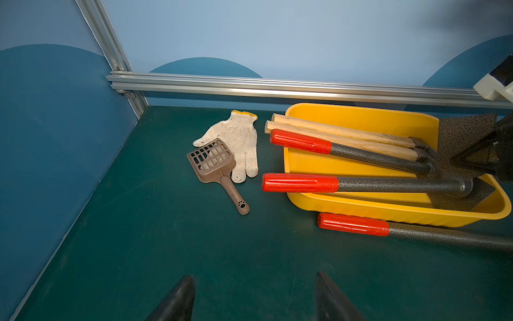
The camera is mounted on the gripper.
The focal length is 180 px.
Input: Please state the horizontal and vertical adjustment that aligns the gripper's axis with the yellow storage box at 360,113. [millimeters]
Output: Right: 248 millimetres / up: 19 millimetres.
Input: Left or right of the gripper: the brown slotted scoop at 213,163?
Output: Left.
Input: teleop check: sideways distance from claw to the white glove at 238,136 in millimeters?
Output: Left: 35 millimetres.
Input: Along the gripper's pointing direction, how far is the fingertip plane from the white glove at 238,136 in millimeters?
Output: About 364 millimetres.
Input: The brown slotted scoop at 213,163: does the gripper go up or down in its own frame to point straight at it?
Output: Down.
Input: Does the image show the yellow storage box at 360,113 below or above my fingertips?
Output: Above.
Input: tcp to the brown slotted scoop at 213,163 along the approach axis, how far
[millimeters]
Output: About 272 millimetres.
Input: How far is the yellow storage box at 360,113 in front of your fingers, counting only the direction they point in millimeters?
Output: About 363 millimetres.
